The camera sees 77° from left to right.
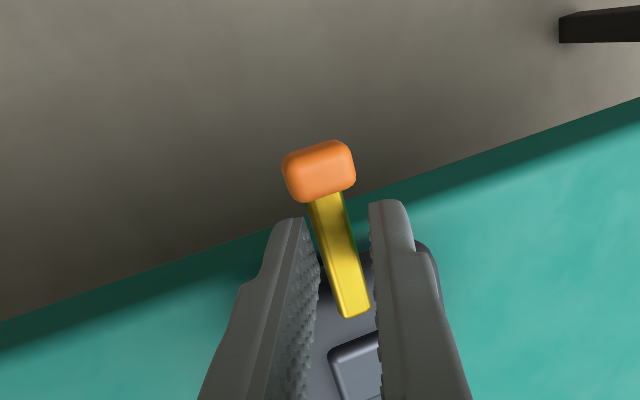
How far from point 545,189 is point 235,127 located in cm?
73.6

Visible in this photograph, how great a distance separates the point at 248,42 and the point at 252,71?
56mm

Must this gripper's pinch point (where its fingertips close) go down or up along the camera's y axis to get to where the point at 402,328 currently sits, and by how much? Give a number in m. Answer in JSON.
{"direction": "down", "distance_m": 0.018}

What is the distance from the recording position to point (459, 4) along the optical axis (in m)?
0.888

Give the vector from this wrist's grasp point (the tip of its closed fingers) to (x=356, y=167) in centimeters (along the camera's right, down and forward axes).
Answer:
(7.8, -8.3, 81.5)

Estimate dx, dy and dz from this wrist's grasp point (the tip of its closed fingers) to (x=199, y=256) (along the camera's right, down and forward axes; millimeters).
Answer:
(-69, 22, 55)

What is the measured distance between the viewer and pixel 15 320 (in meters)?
0.191

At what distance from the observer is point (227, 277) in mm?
180

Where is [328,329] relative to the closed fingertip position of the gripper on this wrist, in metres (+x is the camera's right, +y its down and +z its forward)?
(-0.005, 0.043, 0.008)

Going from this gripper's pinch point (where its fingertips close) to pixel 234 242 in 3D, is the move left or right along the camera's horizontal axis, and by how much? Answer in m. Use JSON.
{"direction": "left", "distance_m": 0.052}

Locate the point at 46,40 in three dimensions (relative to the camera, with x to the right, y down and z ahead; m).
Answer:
(-0.494, -0.288, 0.730)

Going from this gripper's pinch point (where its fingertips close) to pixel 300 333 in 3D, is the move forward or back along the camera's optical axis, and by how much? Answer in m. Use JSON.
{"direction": "back", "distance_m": 0.049}

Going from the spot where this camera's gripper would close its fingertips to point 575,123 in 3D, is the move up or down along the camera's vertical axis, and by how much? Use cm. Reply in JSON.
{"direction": "up", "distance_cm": 4.9}

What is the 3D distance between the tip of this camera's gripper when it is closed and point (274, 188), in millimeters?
792

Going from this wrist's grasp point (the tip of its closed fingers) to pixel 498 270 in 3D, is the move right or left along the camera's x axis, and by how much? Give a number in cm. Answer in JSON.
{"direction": "right", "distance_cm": 8.6}

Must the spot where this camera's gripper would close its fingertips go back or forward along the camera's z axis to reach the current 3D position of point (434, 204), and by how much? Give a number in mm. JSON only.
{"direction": "forward", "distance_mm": 47}

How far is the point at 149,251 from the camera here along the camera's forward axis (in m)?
0.908

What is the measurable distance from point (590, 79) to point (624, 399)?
3.274 feet

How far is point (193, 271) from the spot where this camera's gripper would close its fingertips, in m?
0.085

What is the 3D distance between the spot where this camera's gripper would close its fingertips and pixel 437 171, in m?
0.094
